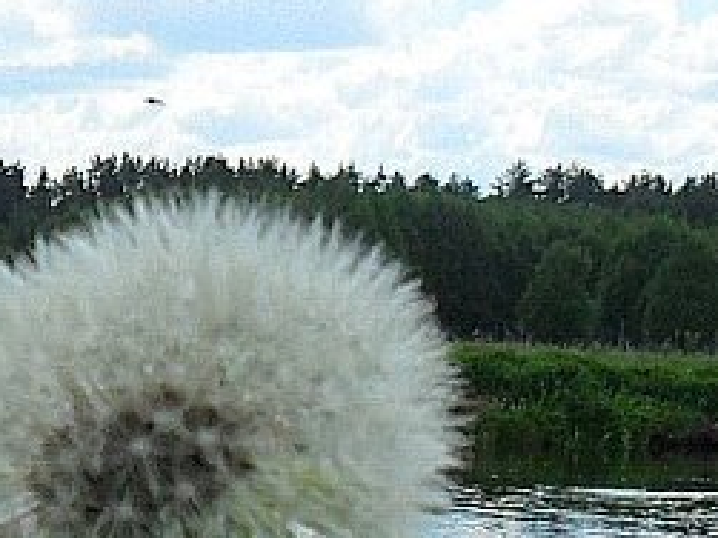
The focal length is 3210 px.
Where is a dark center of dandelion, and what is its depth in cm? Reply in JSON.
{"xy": [141, 465], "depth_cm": 23.9}
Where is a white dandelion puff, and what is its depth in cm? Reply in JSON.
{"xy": [144, 436], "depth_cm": 23.9}
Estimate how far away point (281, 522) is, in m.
0.24
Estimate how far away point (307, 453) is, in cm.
24.1
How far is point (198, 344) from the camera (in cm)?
24.1
